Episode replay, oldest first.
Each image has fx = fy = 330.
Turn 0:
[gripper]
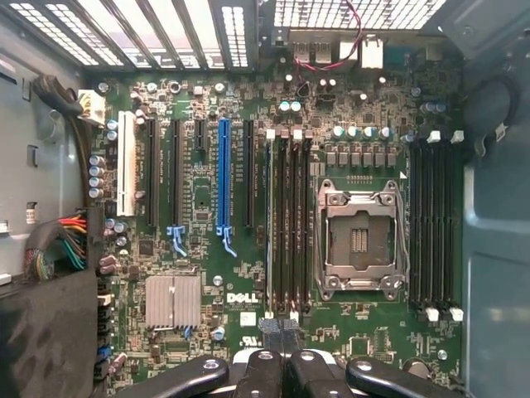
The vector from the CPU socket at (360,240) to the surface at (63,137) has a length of 0.257 metres.
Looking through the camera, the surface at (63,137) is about 0.256 metres away.
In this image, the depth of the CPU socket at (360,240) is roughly 0.282 metres.
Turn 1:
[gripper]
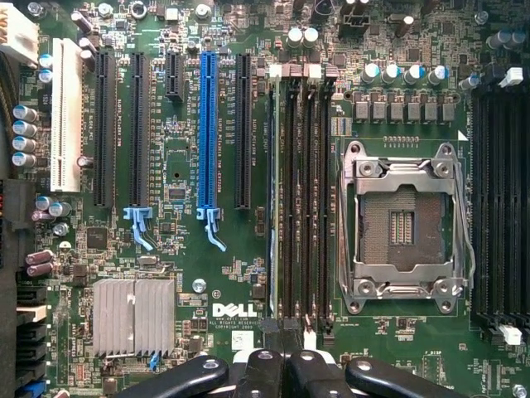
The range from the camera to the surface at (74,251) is 0.196 metres.
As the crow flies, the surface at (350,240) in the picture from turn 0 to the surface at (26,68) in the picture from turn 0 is 0.270 metres.
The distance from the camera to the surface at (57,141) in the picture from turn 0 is 0.245 metres.
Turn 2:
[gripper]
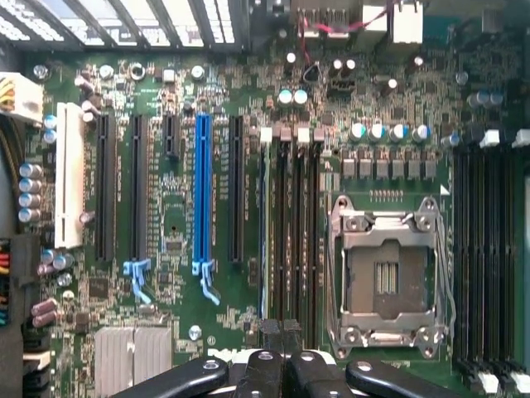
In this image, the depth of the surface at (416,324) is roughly 0.205 metres.
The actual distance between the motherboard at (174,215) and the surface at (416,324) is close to 0.168 metres.
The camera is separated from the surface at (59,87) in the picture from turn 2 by 0.209 metres.
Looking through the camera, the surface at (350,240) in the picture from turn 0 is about 0.281 metres away.
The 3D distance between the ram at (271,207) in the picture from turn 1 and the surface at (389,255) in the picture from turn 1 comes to 0.077 metres.
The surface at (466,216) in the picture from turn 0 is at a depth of 0.283 metres.
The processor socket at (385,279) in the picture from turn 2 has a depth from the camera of 0.208 metres.
